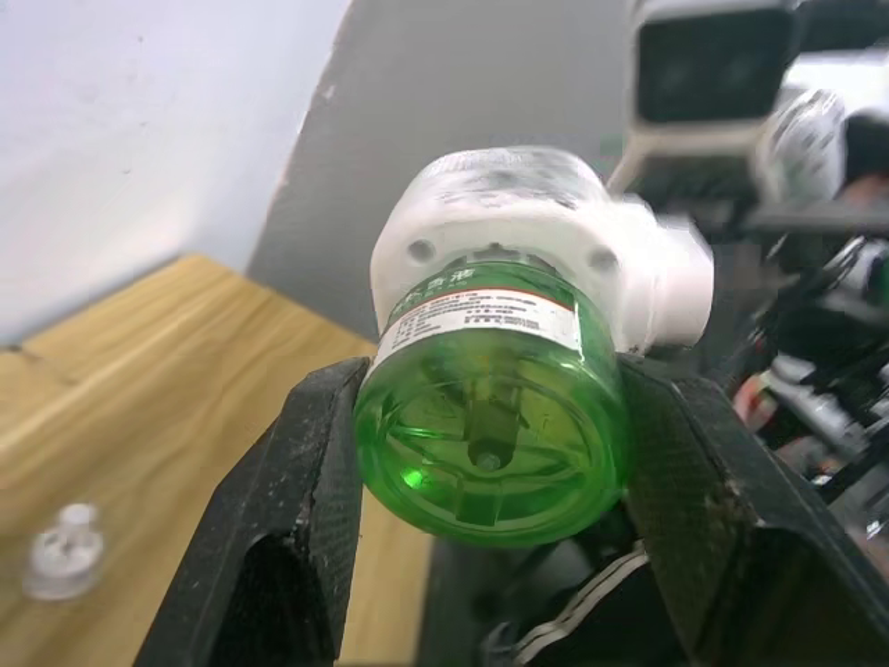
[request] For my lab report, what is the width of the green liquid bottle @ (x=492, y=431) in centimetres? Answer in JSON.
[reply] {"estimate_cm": 4.1}
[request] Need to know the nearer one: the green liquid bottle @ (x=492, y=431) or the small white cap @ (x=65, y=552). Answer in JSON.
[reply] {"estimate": "green liquid bottle"}
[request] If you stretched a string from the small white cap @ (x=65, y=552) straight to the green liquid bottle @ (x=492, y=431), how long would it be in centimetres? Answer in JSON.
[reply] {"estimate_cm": 23.3}
